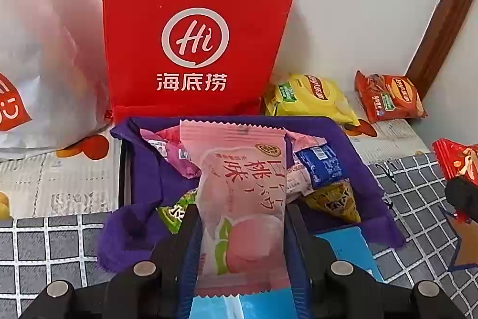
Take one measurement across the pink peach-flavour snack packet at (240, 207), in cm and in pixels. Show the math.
True span ~ 3.2 cm
Endpoints: (198, 208), (284, 206)
Apparent span = sqrt((284 - 198)**2 + (208 - 206)**2) = 86 px
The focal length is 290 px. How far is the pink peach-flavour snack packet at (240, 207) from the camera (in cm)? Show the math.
Distance = focal length * true span / apparent span = 290 * 3.2 / 86 = 10.8 cm
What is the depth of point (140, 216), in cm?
30.5
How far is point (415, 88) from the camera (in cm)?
61.1
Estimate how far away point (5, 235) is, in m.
0.24
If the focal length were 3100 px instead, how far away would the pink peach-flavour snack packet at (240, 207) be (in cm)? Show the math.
Distance = focal length * true span / apparent span = 3100 * 3.2 / 86 = 115.3 cm
